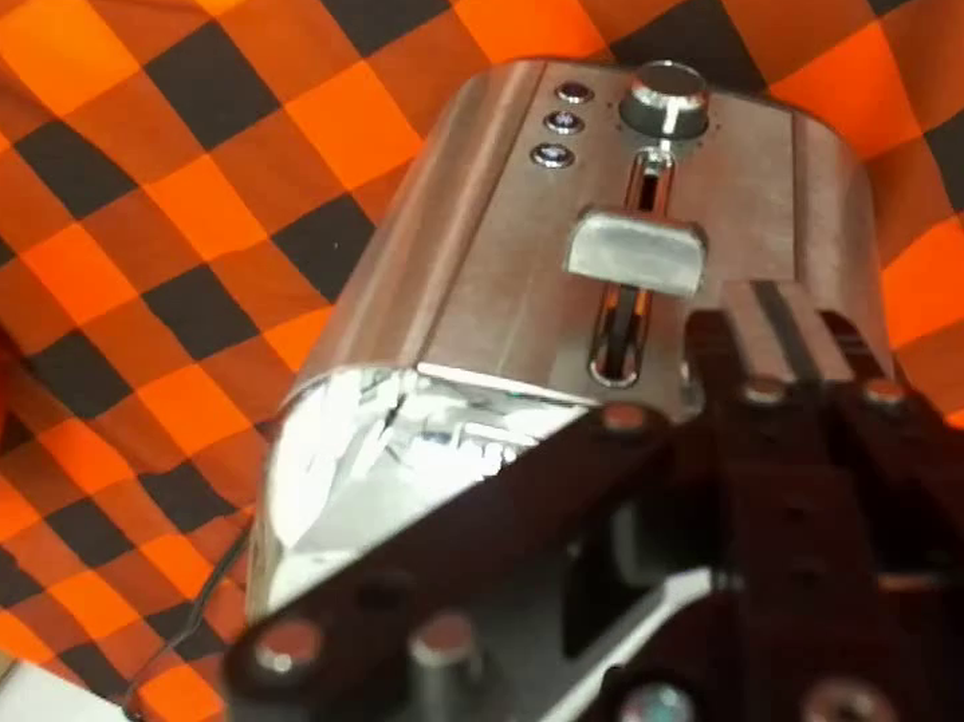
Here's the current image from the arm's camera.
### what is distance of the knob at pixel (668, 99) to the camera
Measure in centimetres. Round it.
Approximately 28 cm

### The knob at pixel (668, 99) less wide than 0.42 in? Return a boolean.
False

